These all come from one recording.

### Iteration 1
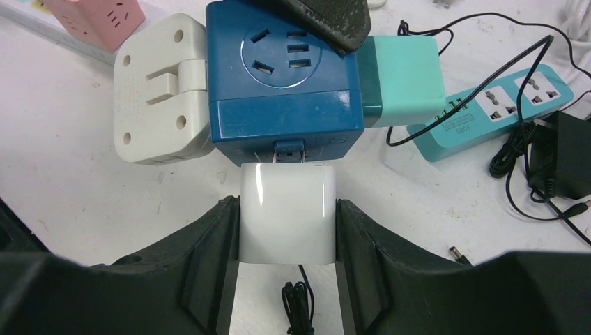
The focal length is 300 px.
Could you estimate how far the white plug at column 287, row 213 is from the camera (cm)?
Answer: 12.1 cm
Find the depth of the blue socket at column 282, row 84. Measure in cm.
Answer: 11.6 cm
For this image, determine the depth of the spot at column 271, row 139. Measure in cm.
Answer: 11.7 cm
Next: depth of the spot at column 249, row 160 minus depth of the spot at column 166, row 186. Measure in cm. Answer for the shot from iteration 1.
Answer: -14.8 cm

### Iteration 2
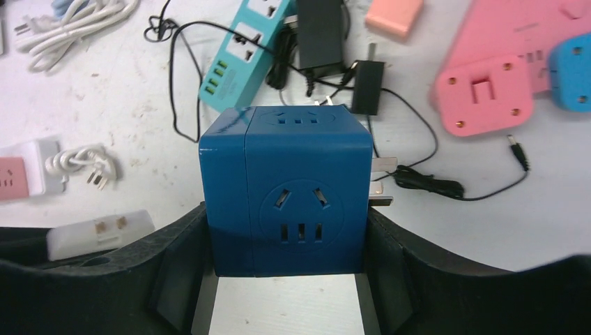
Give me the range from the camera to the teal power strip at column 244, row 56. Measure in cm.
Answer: 31.9 cm
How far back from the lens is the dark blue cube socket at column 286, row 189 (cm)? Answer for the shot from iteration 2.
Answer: 10.5 cm
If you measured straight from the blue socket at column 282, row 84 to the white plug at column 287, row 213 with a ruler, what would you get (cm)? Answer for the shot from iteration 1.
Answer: 5.0 cm
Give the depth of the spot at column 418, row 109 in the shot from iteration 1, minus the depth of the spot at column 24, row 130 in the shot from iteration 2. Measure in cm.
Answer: -33.3 cm
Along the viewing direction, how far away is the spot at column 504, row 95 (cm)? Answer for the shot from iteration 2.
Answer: 23.5 cm
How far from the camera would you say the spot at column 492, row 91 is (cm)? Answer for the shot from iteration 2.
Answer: 23.7 cm
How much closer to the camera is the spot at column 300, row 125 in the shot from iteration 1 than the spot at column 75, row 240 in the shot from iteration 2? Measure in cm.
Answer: 8.1 cm
